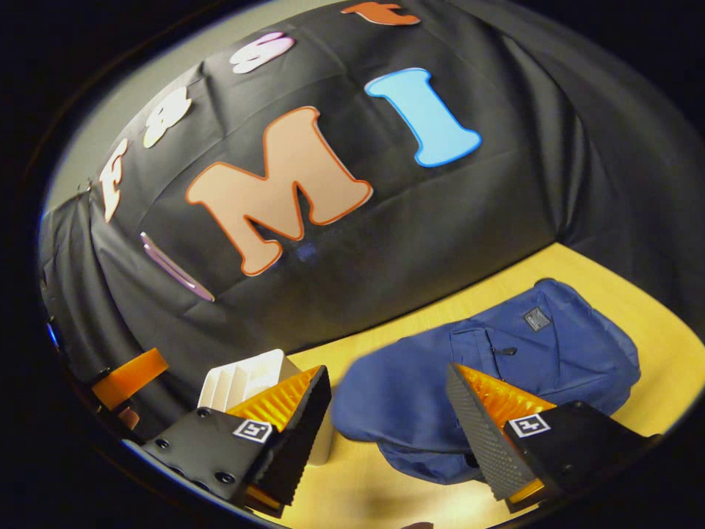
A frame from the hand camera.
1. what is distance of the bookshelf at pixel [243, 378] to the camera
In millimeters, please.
391mm
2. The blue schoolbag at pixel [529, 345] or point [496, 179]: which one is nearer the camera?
The blue schoolbag at pixel [529, 345]
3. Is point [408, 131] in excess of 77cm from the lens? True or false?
False
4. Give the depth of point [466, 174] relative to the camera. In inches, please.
16.5in
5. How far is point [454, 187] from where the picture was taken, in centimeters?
43.5cm
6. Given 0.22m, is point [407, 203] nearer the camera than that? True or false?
False
